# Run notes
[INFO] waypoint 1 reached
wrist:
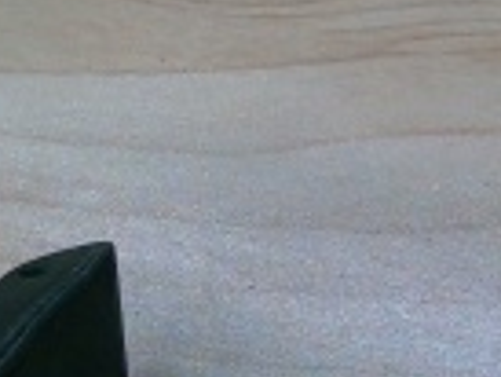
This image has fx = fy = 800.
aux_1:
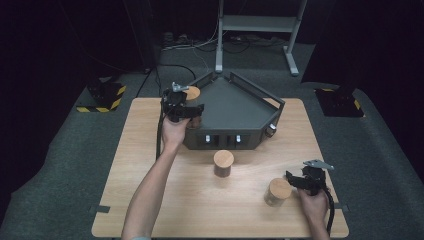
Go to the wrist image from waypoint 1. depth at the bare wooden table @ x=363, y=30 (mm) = 132
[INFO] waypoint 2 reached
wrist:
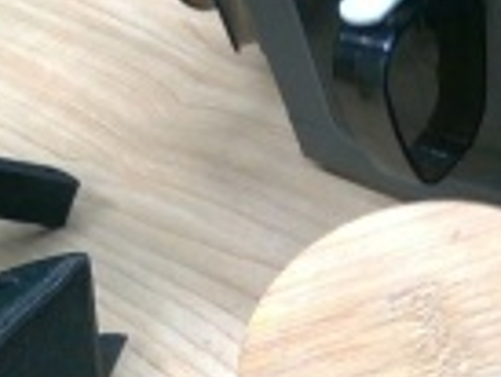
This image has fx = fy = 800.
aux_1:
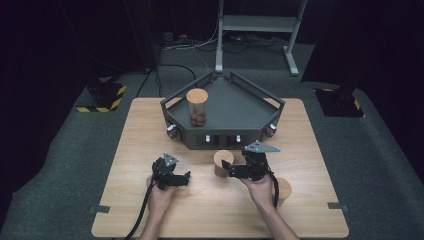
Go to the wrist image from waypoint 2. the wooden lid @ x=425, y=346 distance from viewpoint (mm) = 137
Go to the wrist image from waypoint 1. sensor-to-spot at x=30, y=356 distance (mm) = 70
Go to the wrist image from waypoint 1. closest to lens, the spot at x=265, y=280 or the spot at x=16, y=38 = spot at x=265, y=280
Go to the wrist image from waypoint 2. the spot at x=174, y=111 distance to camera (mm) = 365
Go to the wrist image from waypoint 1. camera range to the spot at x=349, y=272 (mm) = 109
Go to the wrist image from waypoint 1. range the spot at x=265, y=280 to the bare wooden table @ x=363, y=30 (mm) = 48
